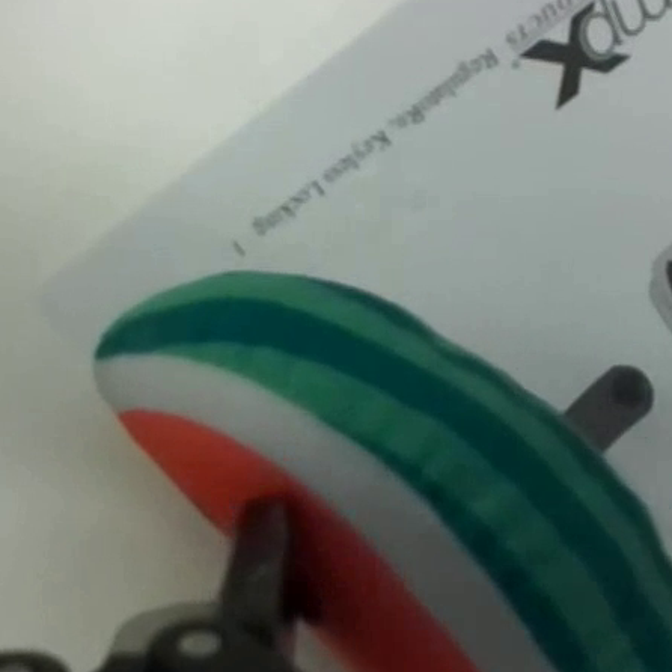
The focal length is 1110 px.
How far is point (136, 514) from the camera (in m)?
0.201
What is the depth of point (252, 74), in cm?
18.6
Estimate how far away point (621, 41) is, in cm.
18.4
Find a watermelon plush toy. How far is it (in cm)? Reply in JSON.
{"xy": [499, 601], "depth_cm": 15.2}
